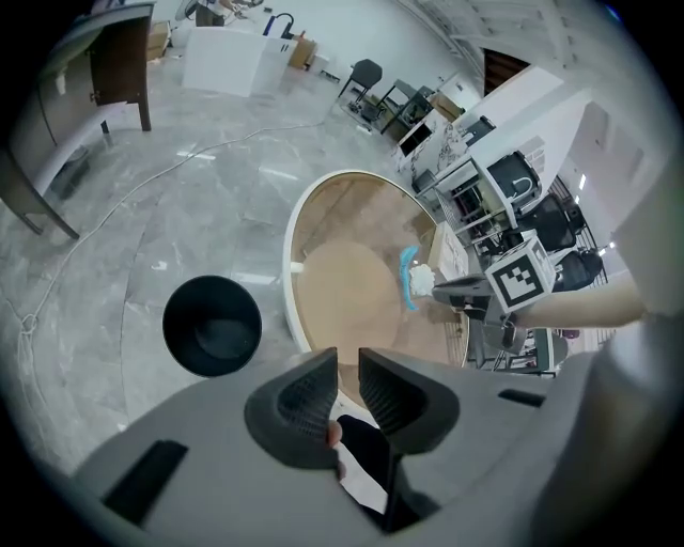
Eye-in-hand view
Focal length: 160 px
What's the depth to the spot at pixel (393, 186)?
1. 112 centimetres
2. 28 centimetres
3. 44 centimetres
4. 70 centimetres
3
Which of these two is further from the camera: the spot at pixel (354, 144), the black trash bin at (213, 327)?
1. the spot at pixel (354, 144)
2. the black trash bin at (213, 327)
1
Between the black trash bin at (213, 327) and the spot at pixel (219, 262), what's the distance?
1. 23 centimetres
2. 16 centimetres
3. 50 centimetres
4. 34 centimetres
1
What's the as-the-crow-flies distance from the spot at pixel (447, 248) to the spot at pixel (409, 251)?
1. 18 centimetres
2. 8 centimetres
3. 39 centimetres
1
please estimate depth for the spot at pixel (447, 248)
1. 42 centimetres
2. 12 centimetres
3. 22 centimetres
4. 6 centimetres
1
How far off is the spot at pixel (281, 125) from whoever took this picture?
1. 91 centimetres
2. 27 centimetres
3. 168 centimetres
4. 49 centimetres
1
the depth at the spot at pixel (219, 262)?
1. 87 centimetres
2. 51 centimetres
2
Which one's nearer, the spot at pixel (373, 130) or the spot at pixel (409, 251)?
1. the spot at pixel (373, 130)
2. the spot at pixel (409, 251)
2
